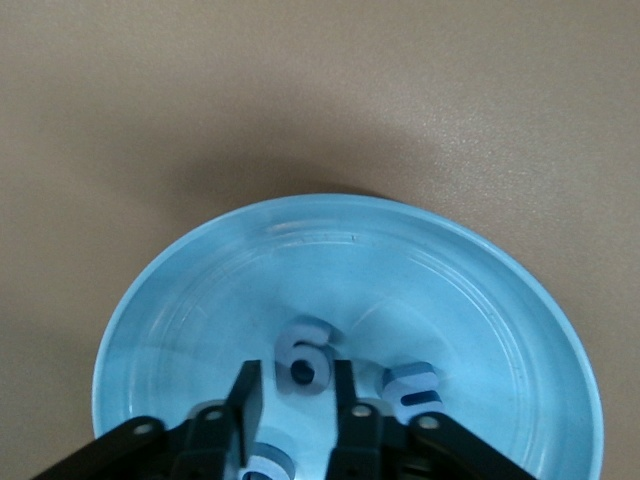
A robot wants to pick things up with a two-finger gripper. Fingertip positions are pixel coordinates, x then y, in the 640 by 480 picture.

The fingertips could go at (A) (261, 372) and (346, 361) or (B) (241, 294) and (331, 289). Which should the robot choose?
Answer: A

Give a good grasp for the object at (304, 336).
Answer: [[240, 368], [369, 352]]

